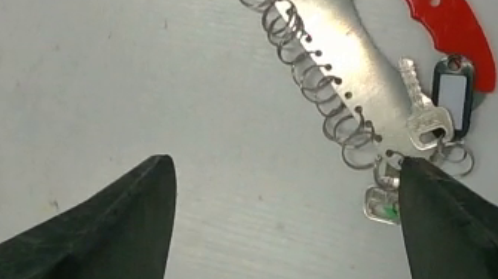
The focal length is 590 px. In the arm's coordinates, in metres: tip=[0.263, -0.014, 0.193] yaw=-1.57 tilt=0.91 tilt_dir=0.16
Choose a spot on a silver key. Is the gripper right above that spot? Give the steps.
Silver key: pixel (427, 119)
Spot straight below the gripper: (357, 134)
Error right in the picture ≈ 0.039 m
Error up in the picture ≈ 0.009 m
Picture right, in the arm's axes = (cos(yaw), sin(yaw)) = (cos(-1.57), sin(-1.57)) = (0.001, -1.000)
Picture up, in the arm's axes = (-sin(yaw), cos(yaw)) = (1.000, 0.001)
Move = error right × picture right + error up × picture up = 0.039 × (0.001, -1.000) + 0.009 × (1.000, 0.001) = (0.009, -0.039) m
New position = tip + move = (0.263, -0.014) + (0.009, -0.039) = (0.272, -0.053) m
Distance to move = √(0.009² + (-0.039)²) = 0.040 m
Lined up (within 0.02 m)? 0.040 ≥ 0.02, so no
